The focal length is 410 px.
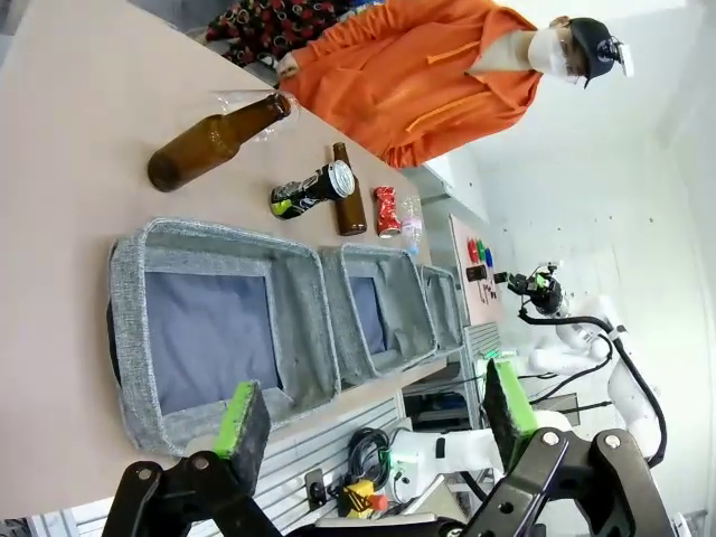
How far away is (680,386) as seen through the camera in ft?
8.31

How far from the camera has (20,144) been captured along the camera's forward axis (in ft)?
0.91

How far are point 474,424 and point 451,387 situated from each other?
0.24 m

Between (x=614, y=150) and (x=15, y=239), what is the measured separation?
387.4 centimetres

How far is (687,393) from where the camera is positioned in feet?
8.19

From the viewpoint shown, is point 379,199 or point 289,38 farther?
point 289,38

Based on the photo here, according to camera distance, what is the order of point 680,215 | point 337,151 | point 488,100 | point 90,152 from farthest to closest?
point 680,215 > point 488,100 > point 337,151 > point 90,152

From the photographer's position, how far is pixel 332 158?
33.08 inches

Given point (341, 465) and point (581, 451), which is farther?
point (341, 465)

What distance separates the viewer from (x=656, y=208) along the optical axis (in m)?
2.77

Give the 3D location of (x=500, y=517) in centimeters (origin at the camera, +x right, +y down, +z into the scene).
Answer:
(3.0, 5.1, 7.1)

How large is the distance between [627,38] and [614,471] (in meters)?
2.71

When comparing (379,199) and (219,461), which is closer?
(219,461)

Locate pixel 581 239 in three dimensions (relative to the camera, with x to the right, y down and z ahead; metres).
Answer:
(1.893, -0.295, 3.097)

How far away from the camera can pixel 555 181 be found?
127.63 inches

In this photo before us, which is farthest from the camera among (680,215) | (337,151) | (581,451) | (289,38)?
(680,215)

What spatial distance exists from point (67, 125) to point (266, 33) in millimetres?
1303

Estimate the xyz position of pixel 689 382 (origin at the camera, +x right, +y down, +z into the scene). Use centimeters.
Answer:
(277.0, 90.1, 249.7)

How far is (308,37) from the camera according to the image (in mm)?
1377

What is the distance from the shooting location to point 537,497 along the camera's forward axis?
75 mm

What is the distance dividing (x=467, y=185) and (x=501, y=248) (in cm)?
106.7

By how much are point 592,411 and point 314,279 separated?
3.23m

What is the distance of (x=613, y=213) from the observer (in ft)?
9.71
